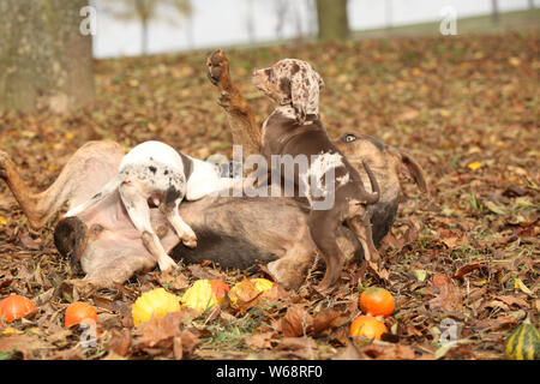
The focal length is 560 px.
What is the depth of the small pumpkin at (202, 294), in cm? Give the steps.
Edge pixels: (182, 295), (226, 295)
Real span ≈ 25.9 cm
Apparent span = 226 − 182 = 44 px
Distance = focal length × real span ÷ apparent span = 560 × 25.9 ÷ 44 = 329.6 cm
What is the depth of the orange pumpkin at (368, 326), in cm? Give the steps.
Edge pixels: (350, 325), (387, 330)
Real span ≈ 19.8 cm
Apparent span = √((387 − 350)² + (330 − 325)²) = 37 px
Distance = focal length × real span ÷ apparent span = 560 × 19.8 ÷ 37 = 299.7 cm
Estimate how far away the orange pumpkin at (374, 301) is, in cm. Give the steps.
Edge pixels: (358, 301), (395, 301)
Real span ≈ 20.9 cm
Apparent span = 395 − 358 = 37 px
Distance = focal length × real span ÷ apparent span = 560 × 20.9 ÷ 37 = 316.3 cm
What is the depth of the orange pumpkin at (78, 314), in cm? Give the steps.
Edge pixels: (64, 314), (97, 314)
Real span ≈ 18.4 cm
Apparent span = 97 − 64 = 33 px
Distance = focal length × real span ÷ apparent span = 560 × 18.4 ÷ 33 = 312.2 cm
